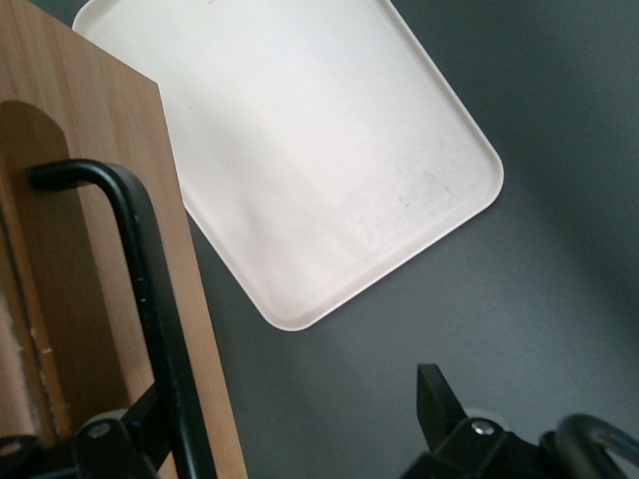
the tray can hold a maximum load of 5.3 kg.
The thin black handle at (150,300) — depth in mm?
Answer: About 112mm
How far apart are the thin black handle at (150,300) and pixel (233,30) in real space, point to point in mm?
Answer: About 340mm
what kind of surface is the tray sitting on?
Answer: a plain dark grey surface
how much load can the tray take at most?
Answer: 5.3 kg
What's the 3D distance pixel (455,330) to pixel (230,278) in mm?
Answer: About 234mm
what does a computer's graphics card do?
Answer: it handles the work of producing images for the screen.
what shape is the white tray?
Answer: rectangular with rounded corners
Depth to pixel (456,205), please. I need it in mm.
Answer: About 365mm
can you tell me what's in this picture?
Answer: a white tray lies on a dark grey surface, with a wooden piece and a curved black bar on the left and black gripper parts along the bottom.
